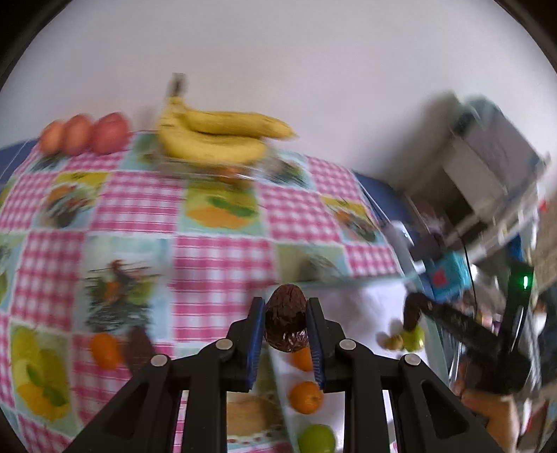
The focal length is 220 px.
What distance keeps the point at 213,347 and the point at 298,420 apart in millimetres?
179

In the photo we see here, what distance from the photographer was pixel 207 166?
10.48 inches

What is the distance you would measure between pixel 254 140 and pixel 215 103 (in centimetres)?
13.2

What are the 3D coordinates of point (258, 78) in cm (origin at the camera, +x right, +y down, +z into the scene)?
(-3.7, -26.6, 32.1)

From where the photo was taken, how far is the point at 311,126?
1.361ft

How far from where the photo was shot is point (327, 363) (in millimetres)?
63

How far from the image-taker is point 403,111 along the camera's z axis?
15.58 inches

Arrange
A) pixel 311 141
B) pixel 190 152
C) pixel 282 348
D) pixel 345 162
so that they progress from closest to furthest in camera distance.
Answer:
pixel 282 348, pixel 190 152, pixel 311 141, pixel 345 162

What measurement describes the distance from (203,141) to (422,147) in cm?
56.1

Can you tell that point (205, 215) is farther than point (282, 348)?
Yes

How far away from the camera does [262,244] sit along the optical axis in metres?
0.270

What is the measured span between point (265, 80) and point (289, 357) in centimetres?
42.3

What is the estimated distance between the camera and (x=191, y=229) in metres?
0.245

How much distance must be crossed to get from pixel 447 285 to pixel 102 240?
1.922ft

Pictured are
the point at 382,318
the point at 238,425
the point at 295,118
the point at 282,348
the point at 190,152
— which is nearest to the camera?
the point at 282,348

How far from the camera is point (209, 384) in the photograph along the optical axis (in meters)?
0.050

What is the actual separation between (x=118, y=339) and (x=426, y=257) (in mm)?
472

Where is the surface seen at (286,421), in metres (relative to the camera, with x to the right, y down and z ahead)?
(0.006, 0.176, 0.137)

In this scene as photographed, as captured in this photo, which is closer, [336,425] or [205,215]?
[336,425]

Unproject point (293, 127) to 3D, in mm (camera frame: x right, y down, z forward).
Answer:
(30, -204, 411)

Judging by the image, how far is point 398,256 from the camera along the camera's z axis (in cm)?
37.6

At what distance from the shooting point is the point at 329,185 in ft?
1.412

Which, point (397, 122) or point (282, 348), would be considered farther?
point (397, 122)
